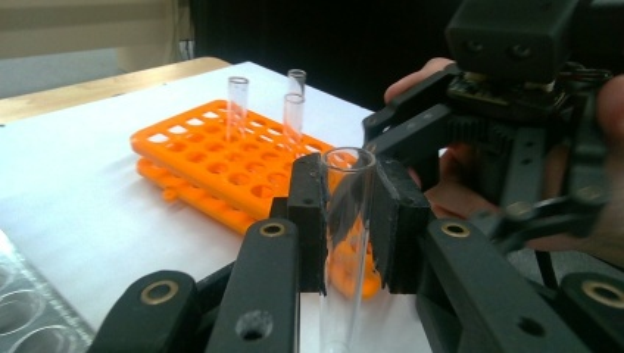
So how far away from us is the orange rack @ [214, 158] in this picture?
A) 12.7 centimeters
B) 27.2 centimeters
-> B
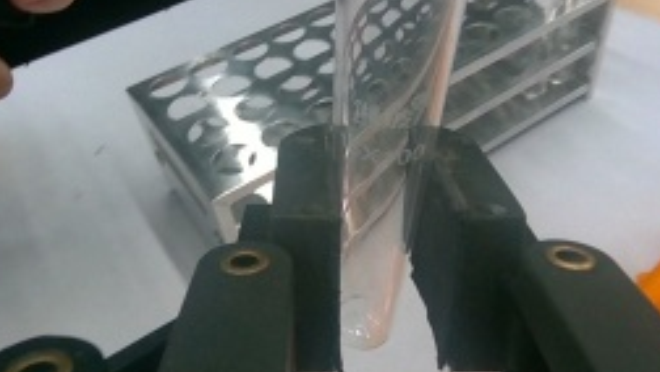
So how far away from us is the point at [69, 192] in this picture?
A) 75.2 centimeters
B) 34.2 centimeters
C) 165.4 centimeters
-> B
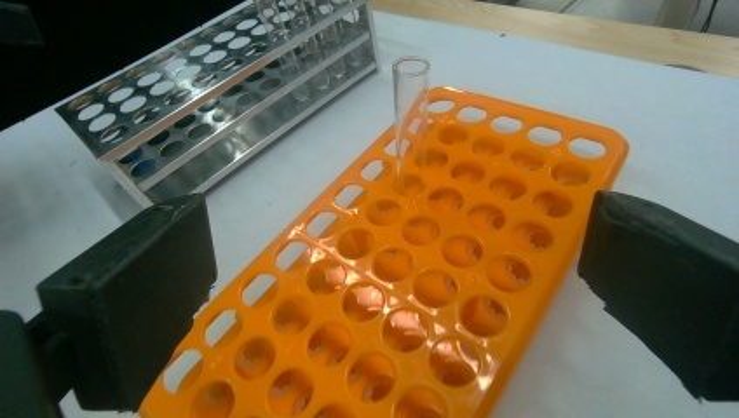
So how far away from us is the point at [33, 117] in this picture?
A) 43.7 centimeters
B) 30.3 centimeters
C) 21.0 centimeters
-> A
